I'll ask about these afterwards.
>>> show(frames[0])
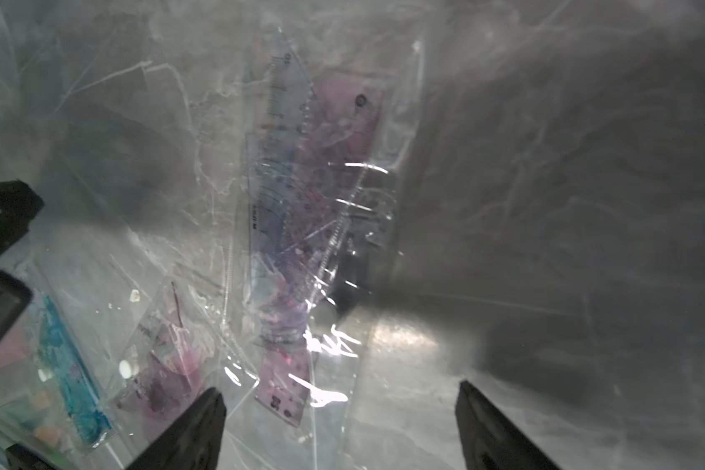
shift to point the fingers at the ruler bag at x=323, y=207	Left by 5 millimeters; up by 46 millimeters.
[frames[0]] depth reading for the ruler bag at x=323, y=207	122 millimeters.
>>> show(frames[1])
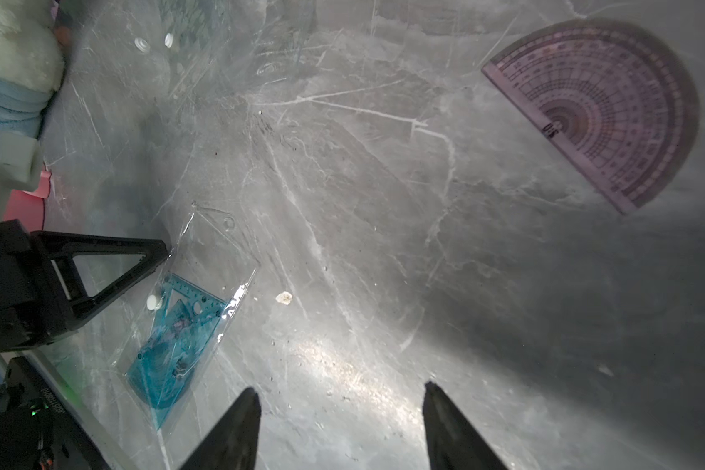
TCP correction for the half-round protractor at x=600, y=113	Right by 128 millimeters; up by 80 millimeters.
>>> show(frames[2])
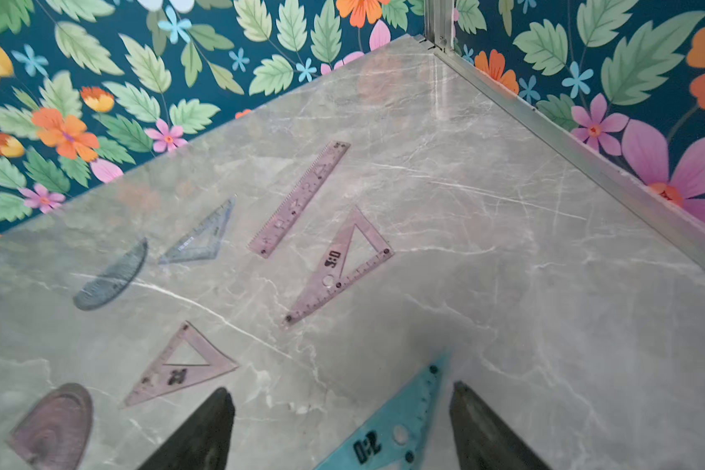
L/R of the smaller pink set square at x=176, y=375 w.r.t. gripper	Left.
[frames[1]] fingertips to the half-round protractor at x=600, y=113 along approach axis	86 millimeters.
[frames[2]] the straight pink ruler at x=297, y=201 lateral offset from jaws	Left by 42 millimeters.
